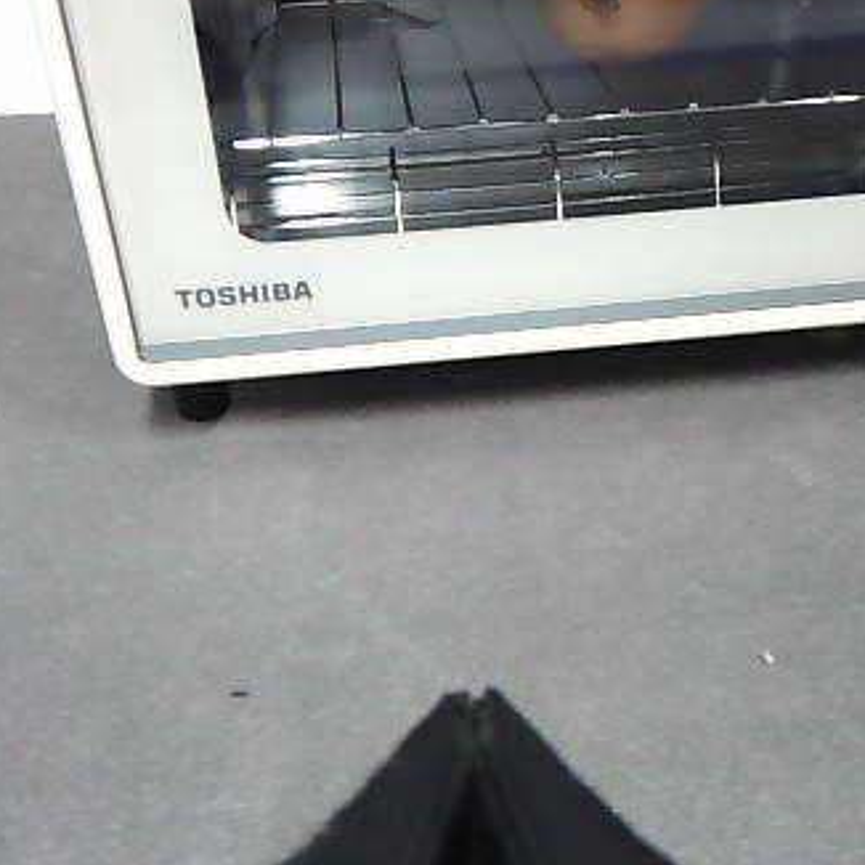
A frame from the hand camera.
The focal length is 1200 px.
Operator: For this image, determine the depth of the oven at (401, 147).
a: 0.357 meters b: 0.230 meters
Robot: a
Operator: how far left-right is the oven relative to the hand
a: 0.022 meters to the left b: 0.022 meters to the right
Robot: a
